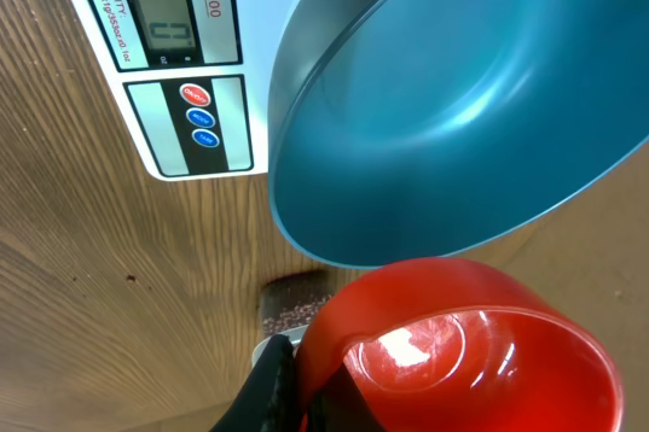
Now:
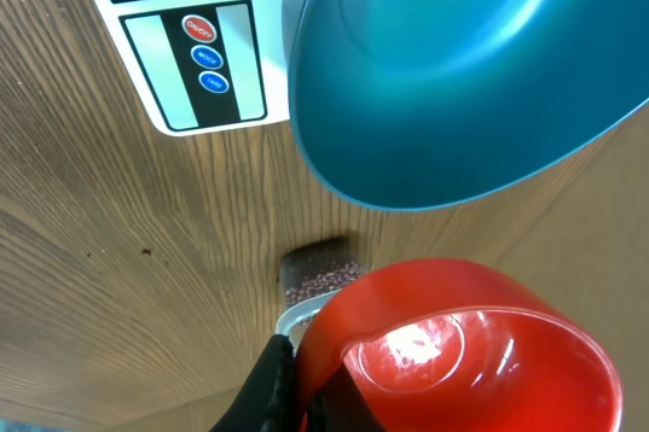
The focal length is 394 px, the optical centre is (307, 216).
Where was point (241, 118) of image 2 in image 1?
[229, 169]
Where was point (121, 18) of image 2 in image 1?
[125, 84]
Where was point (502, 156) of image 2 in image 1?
[463, 220]
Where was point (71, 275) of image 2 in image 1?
[55, 298]
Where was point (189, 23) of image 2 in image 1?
[186, 90]
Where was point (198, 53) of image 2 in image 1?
[193, 114]
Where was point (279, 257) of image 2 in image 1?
[260, 286]
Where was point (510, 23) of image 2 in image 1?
[475, 104]
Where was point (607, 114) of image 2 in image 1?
[554, 192]
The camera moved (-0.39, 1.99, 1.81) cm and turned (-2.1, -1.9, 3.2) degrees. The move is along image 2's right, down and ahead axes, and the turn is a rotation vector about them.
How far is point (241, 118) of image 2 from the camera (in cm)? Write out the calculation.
In image 1: (229, 169)
Lens distortion: small
Corrected for the turn = (229, 169) rotated by (2.1, 1.9, -3.2) degrees = (239, 159)
Disparity in y = 159 - 118 = 41 px
Pixels from centre = 159 - 216 = -57 px
Depth = (focal length · move down - pixels from centre · move ahead) / disparity = (394 · 1.99 - (-57) · 1.81) / 41 = (784.06 - (-103.17)) / 41 = 887.23 / 41 = 21.6 cm
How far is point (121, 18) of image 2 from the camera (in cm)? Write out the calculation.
In image 1: (125, 84)
Lens distortion: small
Corrected for the turn = (125, 84) rotated by (2.1, 1.9, -3.2) degrees = (131, 80)
Disparity in y = 80 - 18 = 62 px
Pixels from centre = 80 - 216 = -136 px
Depth = (focal length · move down - pixels from centre · move ahead) / disparity = (394 · 1.99 - (-136) · 1.81) / 62 = (784.06 - (-246.16)) / 62 = 1030.22 / 62 = 16.6 cm
